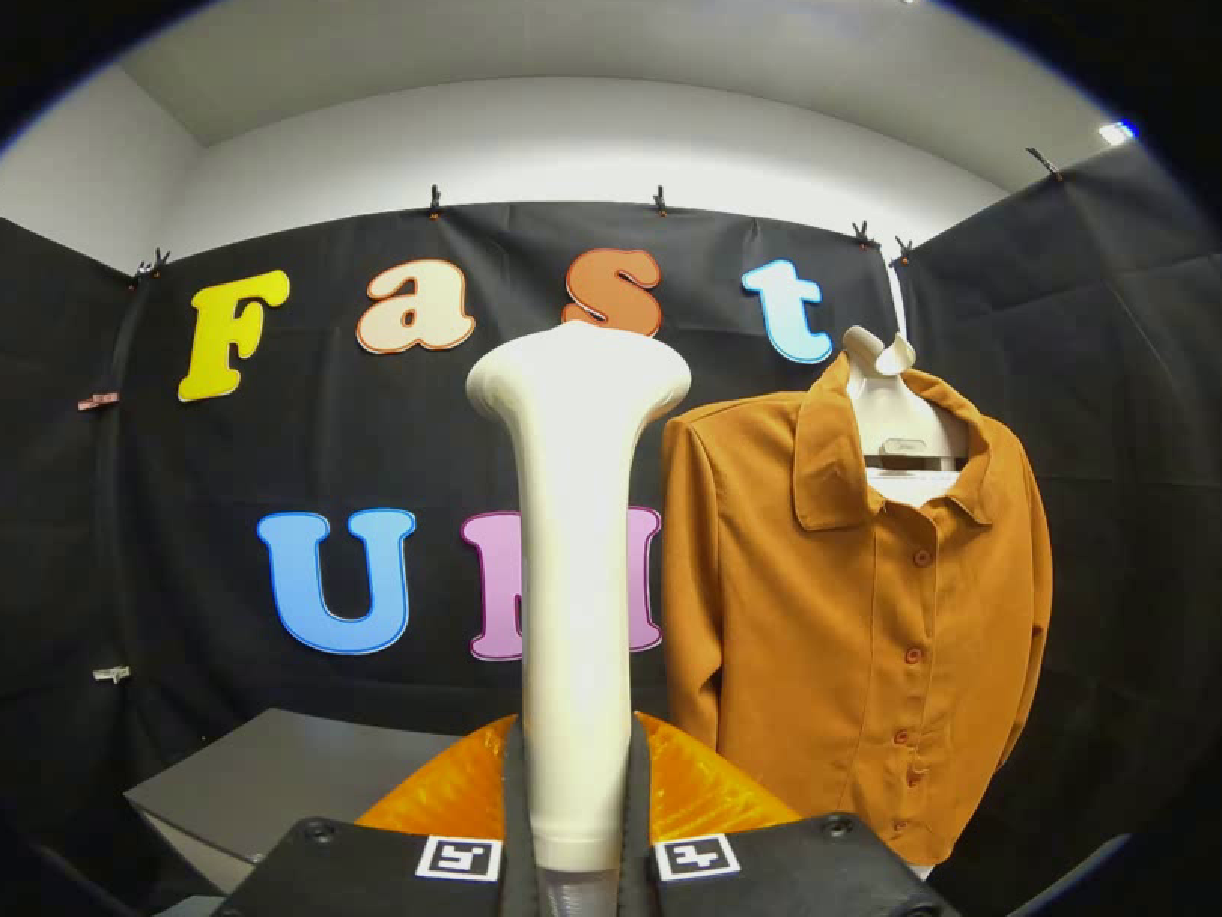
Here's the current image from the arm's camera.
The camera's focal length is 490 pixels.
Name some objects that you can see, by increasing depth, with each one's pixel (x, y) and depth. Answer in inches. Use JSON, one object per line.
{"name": "orange button-up shirt", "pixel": [842, 645], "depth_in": 13.7}
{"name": "white clothes hanger", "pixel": [893, 420], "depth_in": 14.7}
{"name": "blue letter U", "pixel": [292, 539], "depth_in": 31.6}

